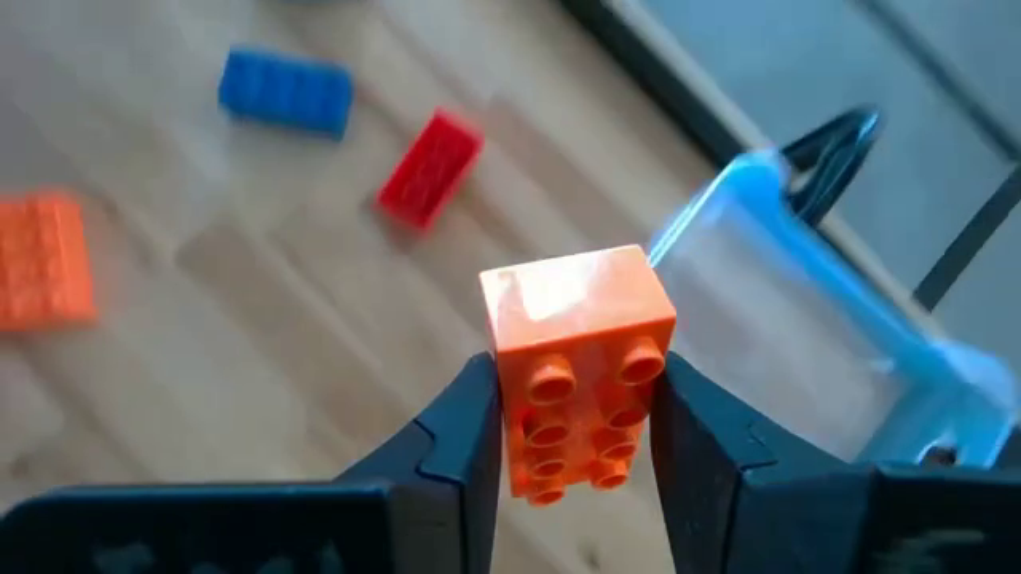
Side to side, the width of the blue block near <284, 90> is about 1.4 inches.
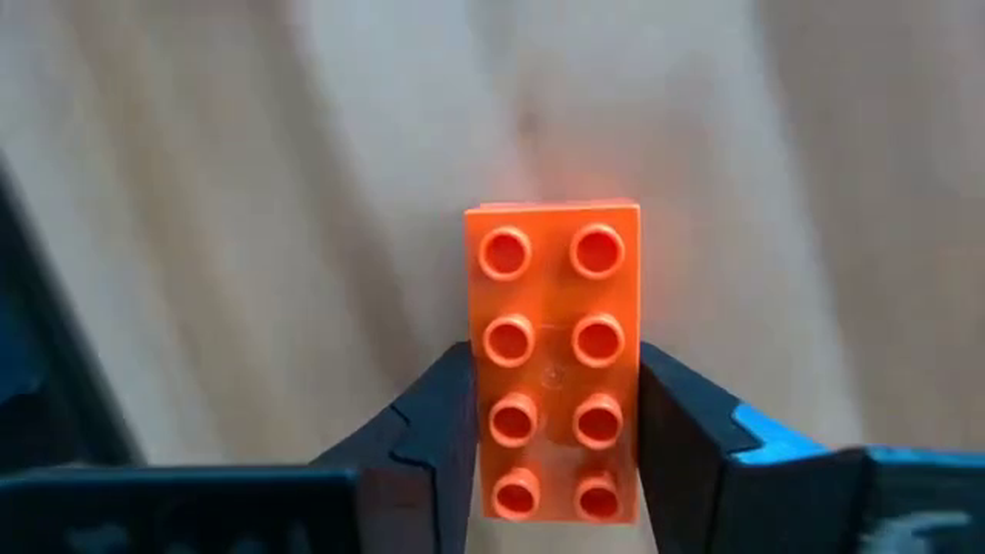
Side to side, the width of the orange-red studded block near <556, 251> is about 1.2 inches.
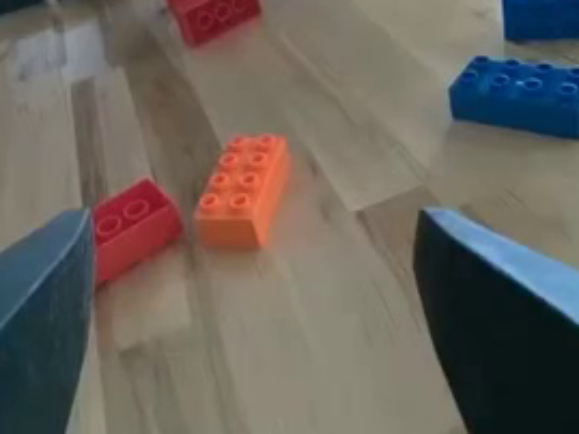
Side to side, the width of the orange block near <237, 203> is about 1.5 inches.
